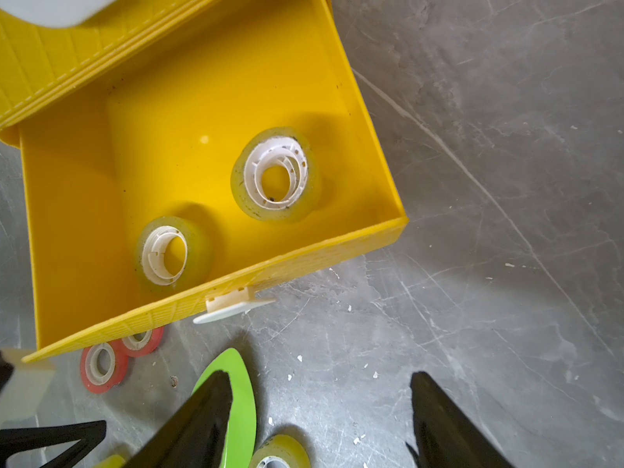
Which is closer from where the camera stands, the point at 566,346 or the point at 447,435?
the point at 447,435

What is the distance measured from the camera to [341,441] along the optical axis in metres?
0.209

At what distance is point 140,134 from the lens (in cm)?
20.3

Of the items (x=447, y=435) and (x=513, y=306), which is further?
(x=513, y=306)

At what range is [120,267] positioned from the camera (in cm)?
18.1

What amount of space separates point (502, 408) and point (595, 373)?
6.4 cm

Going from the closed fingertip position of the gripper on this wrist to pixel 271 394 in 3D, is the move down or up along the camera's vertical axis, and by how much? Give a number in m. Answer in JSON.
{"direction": "down", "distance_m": 0.079}

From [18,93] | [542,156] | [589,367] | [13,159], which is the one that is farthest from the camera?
[13,159]

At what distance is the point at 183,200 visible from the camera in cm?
18.6

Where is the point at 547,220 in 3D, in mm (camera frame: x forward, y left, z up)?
(199, -179, 9)

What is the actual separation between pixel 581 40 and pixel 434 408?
0.992 ft

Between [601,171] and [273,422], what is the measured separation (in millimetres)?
317

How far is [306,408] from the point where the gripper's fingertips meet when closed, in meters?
0.151

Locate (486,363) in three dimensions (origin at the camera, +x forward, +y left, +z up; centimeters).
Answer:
(19.4, -12.9, -8.9)

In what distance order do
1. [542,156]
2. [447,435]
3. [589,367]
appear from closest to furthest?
[447,435]
[589,367]
[542,156]

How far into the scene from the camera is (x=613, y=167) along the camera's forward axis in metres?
0.194

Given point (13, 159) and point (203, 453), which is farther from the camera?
point (13, 159)

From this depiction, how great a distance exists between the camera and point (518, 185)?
0.682 ft

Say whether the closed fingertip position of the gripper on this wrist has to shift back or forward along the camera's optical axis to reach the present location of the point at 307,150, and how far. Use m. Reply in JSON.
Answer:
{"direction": "forward", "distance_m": 0.050}

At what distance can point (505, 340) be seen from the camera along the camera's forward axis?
19.4 centimetres

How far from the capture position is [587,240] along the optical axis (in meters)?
0.191

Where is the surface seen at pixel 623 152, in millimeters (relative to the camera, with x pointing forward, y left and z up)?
(195, -232, 57)

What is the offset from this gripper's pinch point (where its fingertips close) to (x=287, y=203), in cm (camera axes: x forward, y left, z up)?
(5.2, 1.5, 6.7)

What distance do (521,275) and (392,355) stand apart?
11.2cm

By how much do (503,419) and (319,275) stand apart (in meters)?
0.164

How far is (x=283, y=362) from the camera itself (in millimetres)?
230

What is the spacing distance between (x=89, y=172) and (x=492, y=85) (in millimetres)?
321
